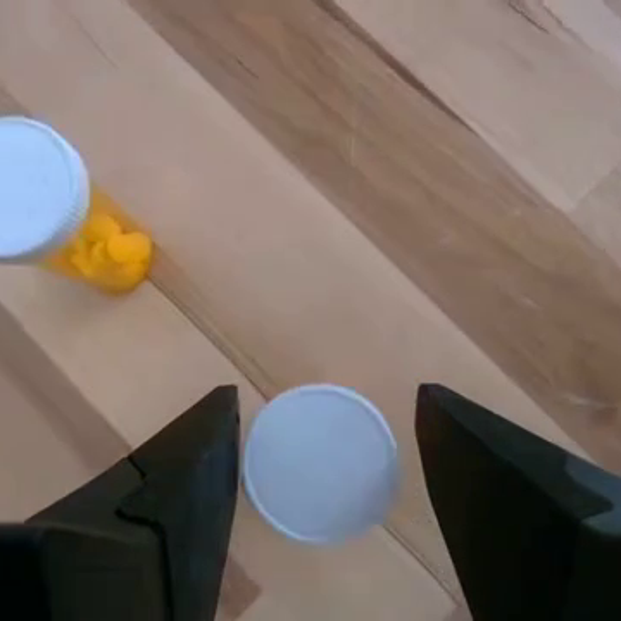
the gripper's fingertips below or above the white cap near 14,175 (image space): below
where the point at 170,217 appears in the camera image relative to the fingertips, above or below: above
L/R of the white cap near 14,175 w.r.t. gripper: left
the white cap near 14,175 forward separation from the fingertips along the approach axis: 0.006 m
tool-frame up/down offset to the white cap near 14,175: 0.043 m up
